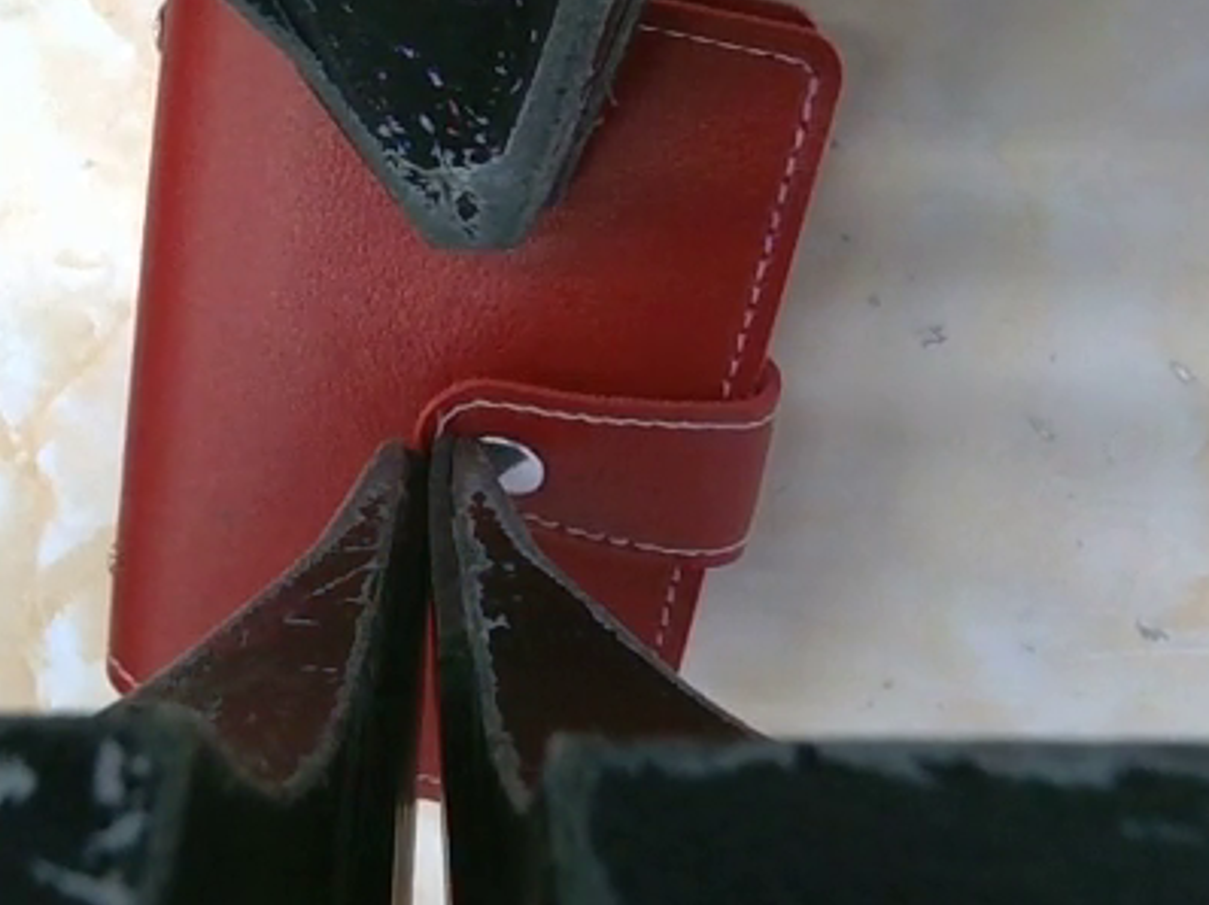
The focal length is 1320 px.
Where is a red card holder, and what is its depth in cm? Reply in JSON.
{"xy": [335, 338], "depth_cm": 15.1}
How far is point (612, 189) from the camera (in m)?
0.14
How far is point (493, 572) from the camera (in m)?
0.10
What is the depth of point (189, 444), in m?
0.16
